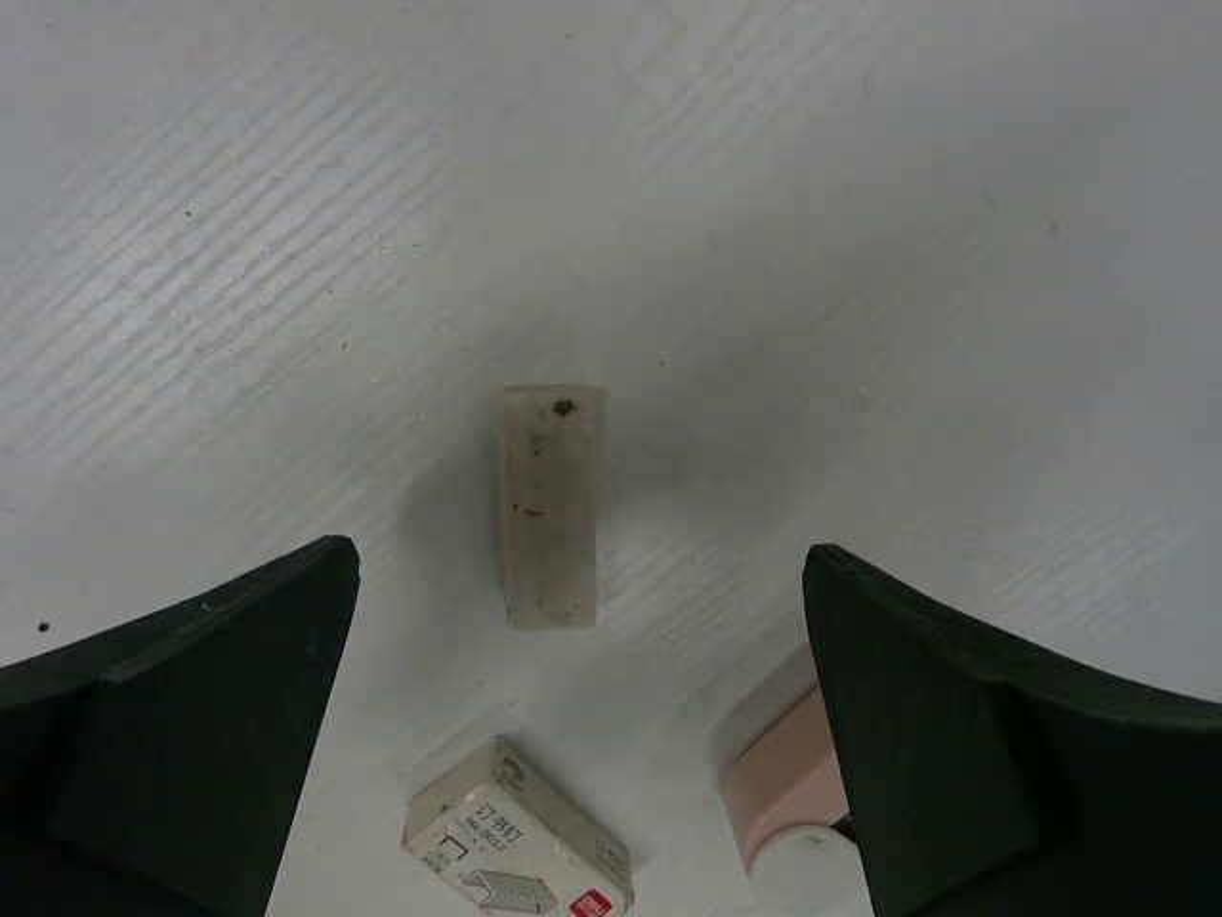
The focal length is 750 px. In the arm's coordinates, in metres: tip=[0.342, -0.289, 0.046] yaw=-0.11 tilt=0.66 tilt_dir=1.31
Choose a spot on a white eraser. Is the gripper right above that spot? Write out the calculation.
White eraser: pixel (548, 421)
Going straight down, the gripper lands at: (571, 535)
Offset right in the picture ≈ -0.005 m
Offset up in the picture ≈ 0.026 m
Picture right, in the arm's axes = (cos(yaw), sin(yaw)) = (cos(-0.11), sin(-0.11)) = (0.994, -0.110)
Picture up, in the arm's axes = (-sin(yaw), cos(yaw)) = (0.110, 0.994)
Move = offset right × picture right + offset up × picture up = -0.005 × (0.994, -0.110) + 0.026 × (0.110, 0.994) = (-0.002, 0.026) m
New position = tip + move = (0.342, -0.289) + (-0.002, 0.026) = (0.340, -0.263) m
Distance to move = √((-0.002)² + 0.026²) = 0.026 m
Lined up (within 0.02 m)? 0.026 ≥ 0.02, so no
